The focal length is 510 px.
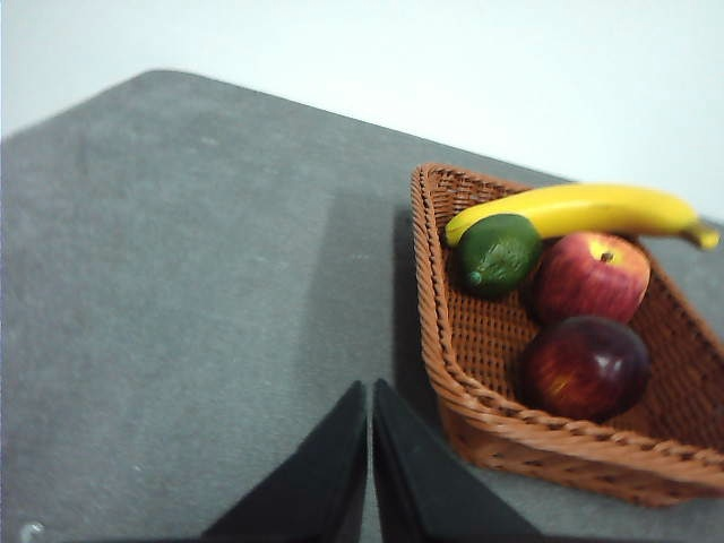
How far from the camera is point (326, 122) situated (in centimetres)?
66.4

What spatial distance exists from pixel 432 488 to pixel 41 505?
185mm

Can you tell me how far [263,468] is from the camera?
232mm

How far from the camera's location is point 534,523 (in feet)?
0.813

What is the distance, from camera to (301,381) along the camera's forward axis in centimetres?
28.0

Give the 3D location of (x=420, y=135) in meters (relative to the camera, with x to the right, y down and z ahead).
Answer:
(0.068, -0.189, 0.710)

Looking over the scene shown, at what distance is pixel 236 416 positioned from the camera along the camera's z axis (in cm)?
25.1

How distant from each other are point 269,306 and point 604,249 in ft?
0.746

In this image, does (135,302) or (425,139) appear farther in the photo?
(425,139)

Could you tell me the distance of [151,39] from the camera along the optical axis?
2.123 feet

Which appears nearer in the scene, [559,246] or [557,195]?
[559,246]

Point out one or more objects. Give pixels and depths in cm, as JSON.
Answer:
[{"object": "dark maroon plum", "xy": [586, 367], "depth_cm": 27.0}, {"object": "red-and-yellow apple", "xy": [593, 276], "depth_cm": 33.1}, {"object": "banana", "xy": [576, 209], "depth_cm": 41.3}]

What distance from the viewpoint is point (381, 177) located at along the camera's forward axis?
0.560 meters

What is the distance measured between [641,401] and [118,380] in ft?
1.007

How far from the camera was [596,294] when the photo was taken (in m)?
0.330

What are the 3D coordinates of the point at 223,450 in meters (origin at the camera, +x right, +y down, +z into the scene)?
(-0.067, 0.081, 0.234)

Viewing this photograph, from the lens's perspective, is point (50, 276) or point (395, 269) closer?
point (50, 276)

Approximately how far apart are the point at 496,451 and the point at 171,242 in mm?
246
